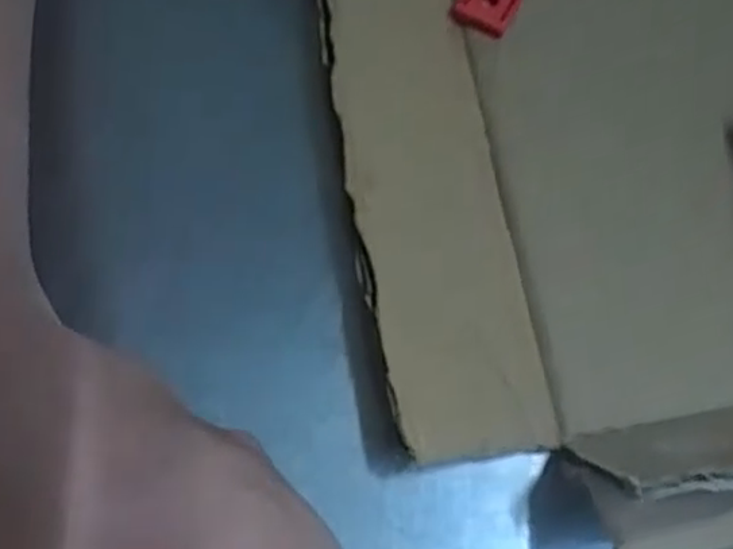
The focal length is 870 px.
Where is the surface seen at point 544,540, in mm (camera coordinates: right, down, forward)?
(38, 56, 182)

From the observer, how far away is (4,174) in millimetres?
190

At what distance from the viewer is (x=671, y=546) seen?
0.483 ft

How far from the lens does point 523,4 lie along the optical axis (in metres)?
0.204

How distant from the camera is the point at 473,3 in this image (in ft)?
0.662

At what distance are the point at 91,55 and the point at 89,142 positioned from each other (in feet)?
0.174

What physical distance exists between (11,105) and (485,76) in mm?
107

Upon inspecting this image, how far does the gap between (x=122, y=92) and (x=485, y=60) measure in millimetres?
137

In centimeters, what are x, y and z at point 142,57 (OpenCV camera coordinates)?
(-6.8, -6.6, 26.6)

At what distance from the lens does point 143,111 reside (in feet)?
0.974

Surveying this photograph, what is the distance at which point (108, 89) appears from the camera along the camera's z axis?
0.946ft

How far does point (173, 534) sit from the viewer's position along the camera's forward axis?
4.11 inches

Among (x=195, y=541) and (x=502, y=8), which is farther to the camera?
(x=502, y=8)

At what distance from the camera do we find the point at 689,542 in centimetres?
14.8

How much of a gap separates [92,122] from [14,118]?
4.79 inches

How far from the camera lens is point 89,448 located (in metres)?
0.111

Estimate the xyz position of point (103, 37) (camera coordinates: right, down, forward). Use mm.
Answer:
(-79, -71, 261)

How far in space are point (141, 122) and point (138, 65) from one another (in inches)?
1.40
